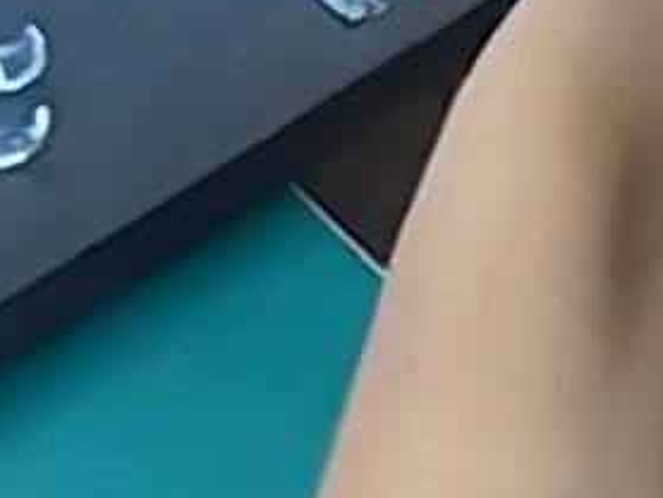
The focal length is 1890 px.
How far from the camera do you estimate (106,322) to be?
535mm

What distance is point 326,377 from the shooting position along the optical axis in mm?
516

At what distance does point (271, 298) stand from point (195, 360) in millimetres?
28

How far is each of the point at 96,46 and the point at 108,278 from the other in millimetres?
87

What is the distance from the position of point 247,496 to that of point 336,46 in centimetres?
15.2

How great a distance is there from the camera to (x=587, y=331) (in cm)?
31.6

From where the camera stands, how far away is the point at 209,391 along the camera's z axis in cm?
52.1

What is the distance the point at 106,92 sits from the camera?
57.1cm

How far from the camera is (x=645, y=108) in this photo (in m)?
0.31

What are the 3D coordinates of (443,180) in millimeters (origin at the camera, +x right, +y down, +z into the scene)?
(20, -12, 335)

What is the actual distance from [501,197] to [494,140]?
0.034 ft

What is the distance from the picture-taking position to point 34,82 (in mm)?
574

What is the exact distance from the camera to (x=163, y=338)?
0.54 m

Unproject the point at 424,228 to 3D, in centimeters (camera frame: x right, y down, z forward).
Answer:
(1.6, -0.4, 33.6)

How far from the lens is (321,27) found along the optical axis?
1.931 ft

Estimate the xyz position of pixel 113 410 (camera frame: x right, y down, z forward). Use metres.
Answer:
(-0.058, 0.043, 0.522)

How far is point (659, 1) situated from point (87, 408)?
27.1 centimetres

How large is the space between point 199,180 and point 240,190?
0.01 meters
